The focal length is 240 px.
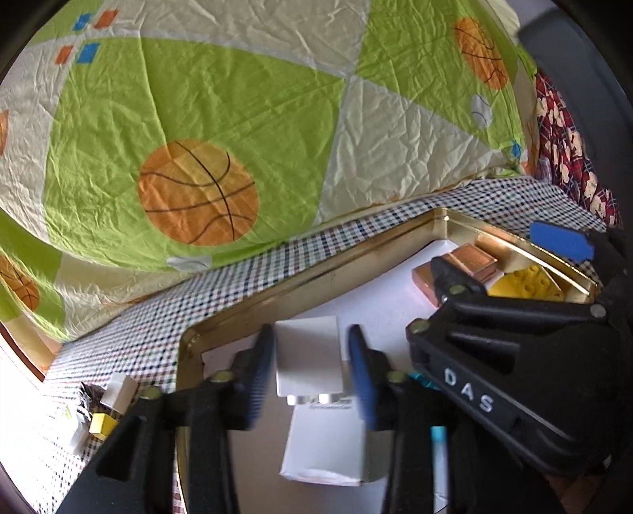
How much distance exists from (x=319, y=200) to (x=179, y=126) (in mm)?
214

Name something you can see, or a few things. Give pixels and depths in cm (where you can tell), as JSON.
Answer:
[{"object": "checked table cloth", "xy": [24, 427]}, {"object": "white box", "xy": [309, 356], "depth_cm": 10.2}]

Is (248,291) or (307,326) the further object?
(248,291)

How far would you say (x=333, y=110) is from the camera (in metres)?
0.261

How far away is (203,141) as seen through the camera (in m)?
0.246

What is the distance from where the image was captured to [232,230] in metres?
0.313

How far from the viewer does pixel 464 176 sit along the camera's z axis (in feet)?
1.118

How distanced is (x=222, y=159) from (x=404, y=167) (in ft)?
0.836

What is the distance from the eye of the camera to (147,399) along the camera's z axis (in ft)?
0.193

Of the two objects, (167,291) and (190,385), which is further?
(167,291)

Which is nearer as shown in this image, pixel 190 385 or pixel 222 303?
pixel 190 385

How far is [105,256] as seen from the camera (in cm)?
29.3

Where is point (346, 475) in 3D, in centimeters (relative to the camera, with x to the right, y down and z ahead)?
(1.8, 9.9, 8.5)

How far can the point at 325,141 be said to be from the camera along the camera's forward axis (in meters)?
0.280

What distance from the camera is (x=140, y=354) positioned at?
0.846ft

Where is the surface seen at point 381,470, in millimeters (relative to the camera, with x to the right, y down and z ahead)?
(41, 114, 98)

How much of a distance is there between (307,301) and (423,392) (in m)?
0.160

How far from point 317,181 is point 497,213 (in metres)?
0.265
